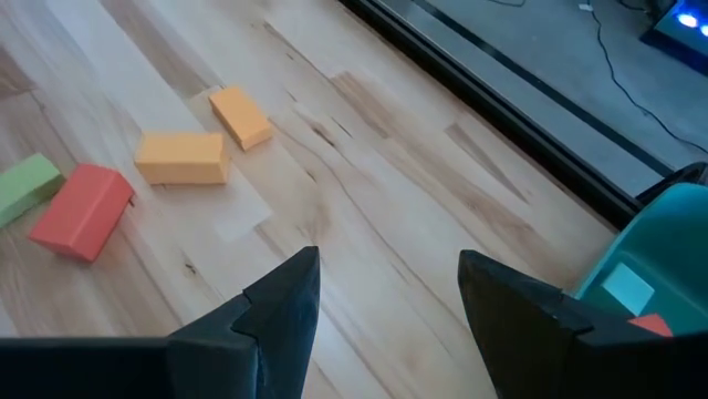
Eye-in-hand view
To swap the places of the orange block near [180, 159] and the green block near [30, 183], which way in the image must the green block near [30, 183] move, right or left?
right
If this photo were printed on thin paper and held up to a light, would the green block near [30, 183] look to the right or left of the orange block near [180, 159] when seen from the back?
right
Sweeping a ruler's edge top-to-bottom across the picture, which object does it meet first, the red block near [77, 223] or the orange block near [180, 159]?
the orange block
